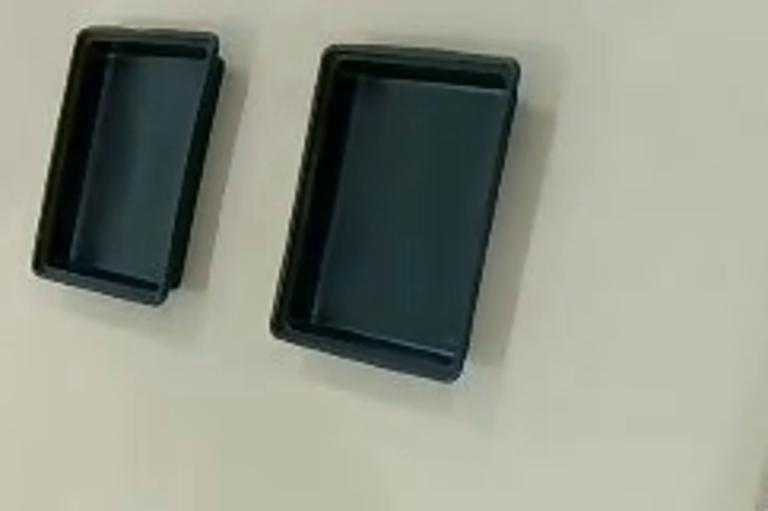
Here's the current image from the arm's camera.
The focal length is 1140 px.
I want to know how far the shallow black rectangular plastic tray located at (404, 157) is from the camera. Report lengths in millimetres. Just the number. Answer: 696
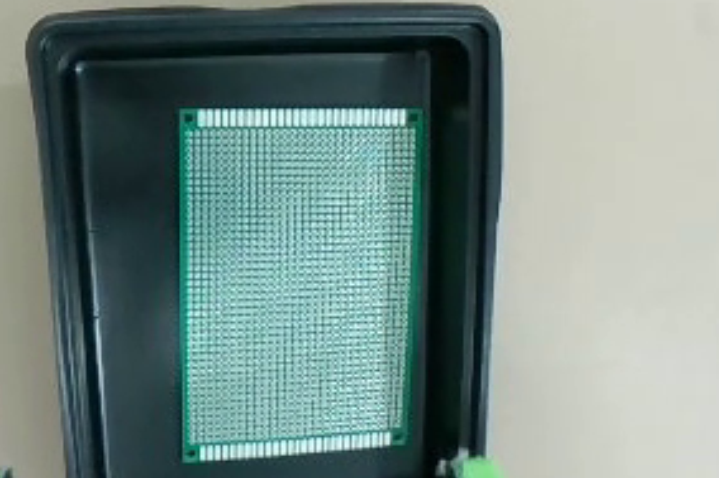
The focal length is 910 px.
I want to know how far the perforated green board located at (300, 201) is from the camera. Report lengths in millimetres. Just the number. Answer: 291
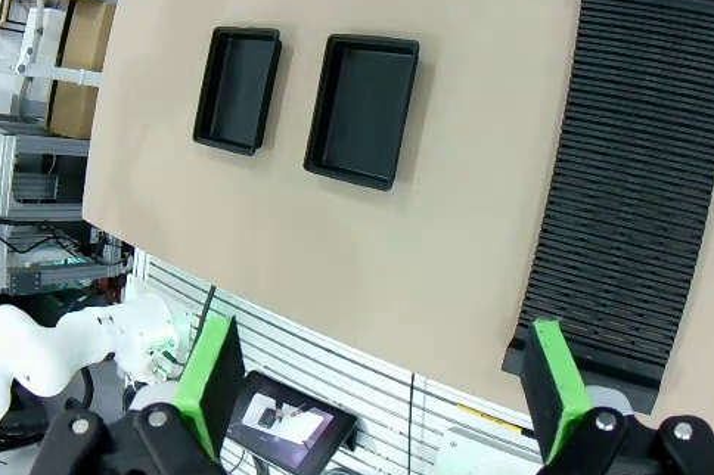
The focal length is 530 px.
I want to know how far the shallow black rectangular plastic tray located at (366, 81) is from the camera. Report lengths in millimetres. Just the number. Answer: 695
